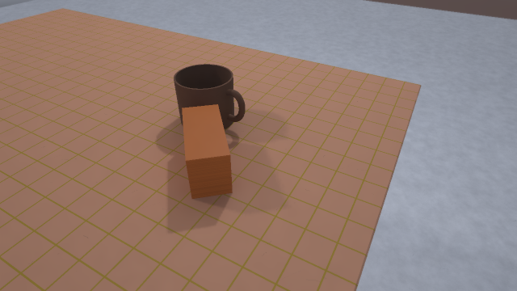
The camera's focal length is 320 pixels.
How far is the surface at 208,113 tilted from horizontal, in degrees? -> ~0°
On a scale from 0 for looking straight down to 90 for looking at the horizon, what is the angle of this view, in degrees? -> ~53°
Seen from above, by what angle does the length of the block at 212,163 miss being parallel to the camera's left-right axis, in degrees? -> ~77°
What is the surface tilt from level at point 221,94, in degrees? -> ~89°
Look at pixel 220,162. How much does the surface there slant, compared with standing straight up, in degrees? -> ~0°
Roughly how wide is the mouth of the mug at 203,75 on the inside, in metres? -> ~0.08 m
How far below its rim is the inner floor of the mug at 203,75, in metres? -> ~0.07 m
